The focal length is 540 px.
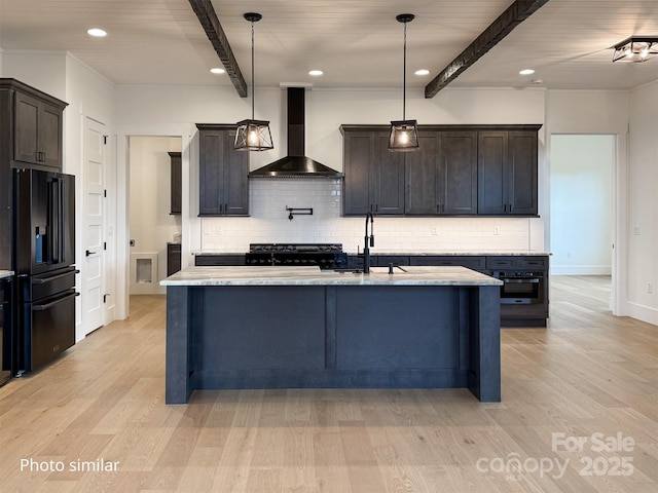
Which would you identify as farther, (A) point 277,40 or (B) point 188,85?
(B) point 188,85

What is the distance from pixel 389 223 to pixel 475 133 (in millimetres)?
1512

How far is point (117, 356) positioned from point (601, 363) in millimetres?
4303

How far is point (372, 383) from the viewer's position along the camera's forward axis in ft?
12.9

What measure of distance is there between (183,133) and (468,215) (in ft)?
12.0

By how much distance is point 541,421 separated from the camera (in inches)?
130

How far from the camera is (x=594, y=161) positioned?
38.2 ft

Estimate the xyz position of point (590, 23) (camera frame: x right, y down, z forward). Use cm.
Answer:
(220, -188, 454)

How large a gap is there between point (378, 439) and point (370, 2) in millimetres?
3154

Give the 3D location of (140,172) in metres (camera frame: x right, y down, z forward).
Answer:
(-3.11, -1.23, 8.89)

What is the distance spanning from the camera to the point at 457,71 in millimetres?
5516

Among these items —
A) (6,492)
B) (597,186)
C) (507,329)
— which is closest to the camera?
(6,492)

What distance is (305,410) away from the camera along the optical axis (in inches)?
138

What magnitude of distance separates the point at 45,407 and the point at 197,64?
3773 mm

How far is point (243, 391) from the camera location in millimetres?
3875

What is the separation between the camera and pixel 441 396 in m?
3.78

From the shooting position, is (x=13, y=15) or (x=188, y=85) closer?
(x=13, y=15)

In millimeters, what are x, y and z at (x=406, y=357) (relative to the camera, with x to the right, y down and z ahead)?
(564, 810, 3916)

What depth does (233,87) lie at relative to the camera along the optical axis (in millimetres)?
6746

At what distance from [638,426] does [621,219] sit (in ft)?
14.5

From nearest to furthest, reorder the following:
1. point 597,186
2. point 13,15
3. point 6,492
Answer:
point 6,492
point 13,15
point 597,186

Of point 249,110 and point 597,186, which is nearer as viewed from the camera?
point 249,110

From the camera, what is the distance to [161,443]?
2.98m
